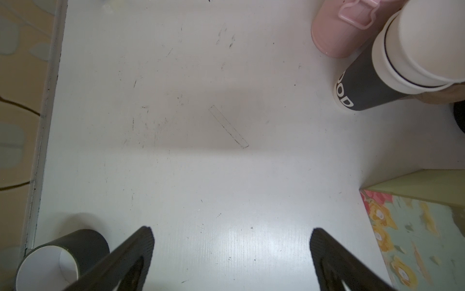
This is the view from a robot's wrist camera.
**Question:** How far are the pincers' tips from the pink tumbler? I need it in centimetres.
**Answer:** The gap between the jaw tips and the pink tumbler is about 29.0 centimeters.

